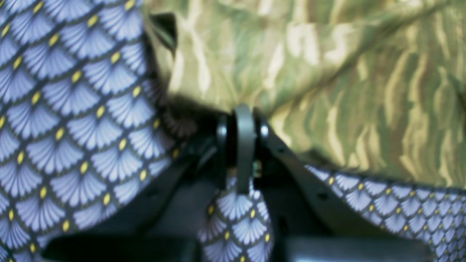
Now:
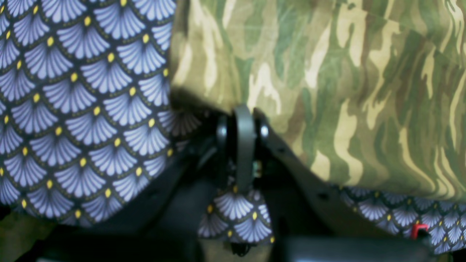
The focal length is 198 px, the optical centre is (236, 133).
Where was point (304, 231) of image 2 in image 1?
on the gripper
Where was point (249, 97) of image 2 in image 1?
hidden
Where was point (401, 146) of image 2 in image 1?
hidden
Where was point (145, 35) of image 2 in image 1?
[59, 130]
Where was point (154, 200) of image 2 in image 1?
on the gripper
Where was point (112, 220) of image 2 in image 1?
on the gripper
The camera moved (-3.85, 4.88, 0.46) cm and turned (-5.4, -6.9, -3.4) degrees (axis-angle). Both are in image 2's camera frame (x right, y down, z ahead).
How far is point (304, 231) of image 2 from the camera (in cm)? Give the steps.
Match in image 1: it moves with the camera, so can't triangulate
Depth ≈ 6.2 cm
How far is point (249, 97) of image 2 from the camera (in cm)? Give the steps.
Match in image 1: hidden, so can't triangulate
Depth ≈ 14.1 cm
